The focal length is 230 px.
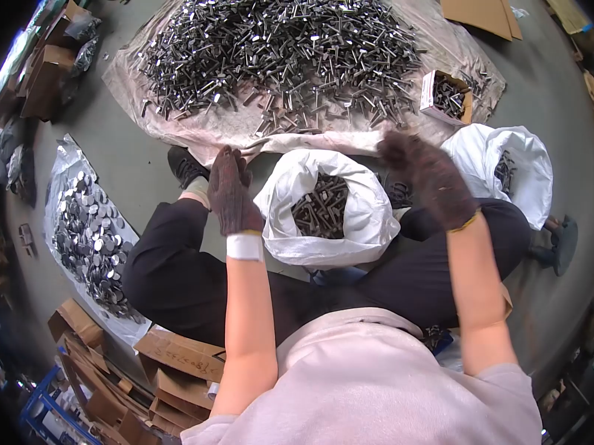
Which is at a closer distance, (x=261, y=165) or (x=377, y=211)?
(x=377, y=211)

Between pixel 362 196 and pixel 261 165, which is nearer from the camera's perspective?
pixel 362 196

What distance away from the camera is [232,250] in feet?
0.973

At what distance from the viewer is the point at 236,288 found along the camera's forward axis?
11.67 inches

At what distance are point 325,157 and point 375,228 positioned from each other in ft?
0.515

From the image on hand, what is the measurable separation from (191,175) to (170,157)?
0.131 metres

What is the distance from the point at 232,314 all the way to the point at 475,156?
599 millimetres

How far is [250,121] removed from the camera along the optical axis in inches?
23.16

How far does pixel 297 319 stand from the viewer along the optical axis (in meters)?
0.364

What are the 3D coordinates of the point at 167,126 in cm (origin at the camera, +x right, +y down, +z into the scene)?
(-41.1, -30.3, 58.8)

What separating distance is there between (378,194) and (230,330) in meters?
0.317

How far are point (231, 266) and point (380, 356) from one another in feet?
0.757

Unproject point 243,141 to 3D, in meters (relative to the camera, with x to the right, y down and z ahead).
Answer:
(-0.148, -0.222, 0.591)

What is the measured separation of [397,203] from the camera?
52.9 centimetres

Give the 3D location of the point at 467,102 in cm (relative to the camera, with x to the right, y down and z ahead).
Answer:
(52.1, -37.9, 48.1)

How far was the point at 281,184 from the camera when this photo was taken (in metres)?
0.426

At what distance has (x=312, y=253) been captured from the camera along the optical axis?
1.352 feet

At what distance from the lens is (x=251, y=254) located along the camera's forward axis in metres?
0.303

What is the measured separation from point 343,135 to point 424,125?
269 millimetres

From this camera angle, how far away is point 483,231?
20.1 cm
